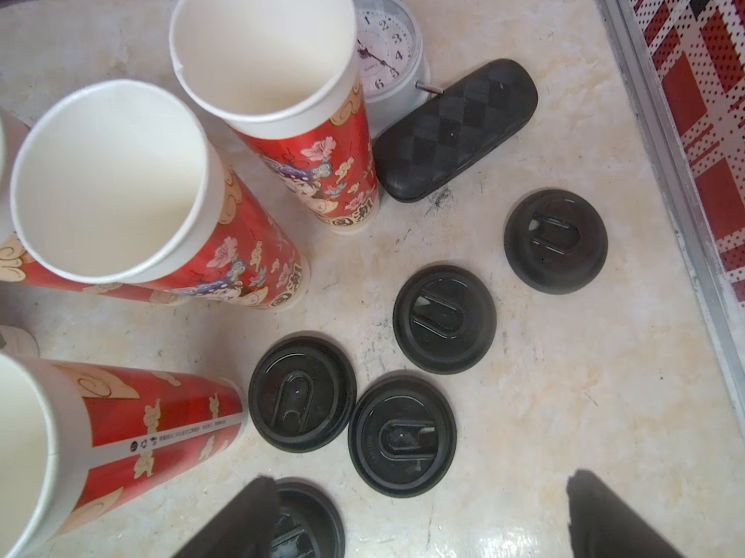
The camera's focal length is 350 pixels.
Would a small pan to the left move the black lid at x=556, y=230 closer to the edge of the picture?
Yes

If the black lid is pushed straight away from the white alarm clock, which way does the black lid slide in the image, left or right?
Right

